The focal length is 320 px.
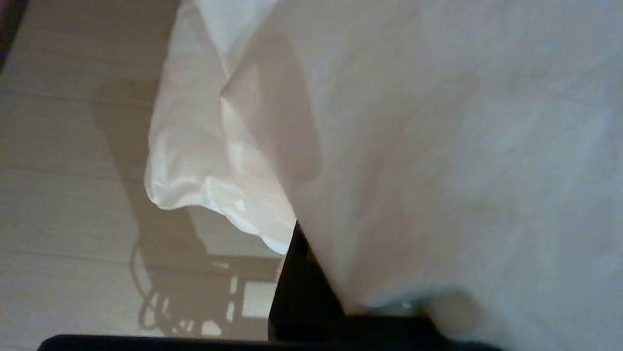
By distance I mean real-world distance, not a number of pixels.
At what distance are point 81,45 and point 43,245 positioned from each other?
1.706 ft

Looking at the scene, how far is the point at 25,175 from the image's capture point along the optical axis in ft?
2.534

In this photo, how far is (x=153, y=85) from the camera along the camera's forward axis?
825mm

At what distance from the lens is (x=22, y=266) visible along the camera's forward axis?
2.416ft

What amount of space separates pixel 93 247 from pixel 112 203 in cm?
11.1

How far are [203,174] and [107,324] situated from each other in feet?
2.055

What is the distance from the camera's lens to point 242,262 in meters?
0.754

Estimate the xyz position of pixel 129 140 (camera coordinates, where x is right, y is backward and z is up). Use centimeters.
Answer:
(-46.3, -80.3, 10.0)

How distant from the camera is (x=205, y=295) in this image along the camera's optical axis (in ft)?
2.410

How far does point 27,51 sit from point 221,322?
0.851m

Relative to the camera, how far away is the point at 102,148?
2.612ft

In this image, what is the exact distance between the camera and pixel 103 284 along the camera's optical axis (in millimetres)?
733

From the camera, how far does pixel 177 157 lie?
316 mm

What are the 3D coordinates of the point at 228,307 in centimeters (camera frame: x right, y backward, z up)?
(-19.0, -72.9, -29.6)

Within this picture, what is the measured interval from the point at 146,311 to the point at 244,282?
0.231m

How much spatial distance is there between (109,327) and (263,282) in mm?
357

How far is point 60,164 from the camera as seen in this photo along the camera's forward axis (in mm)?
782

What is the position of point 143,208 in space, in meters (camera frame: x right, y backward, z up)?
(-0.410, -0.774, -0.073)
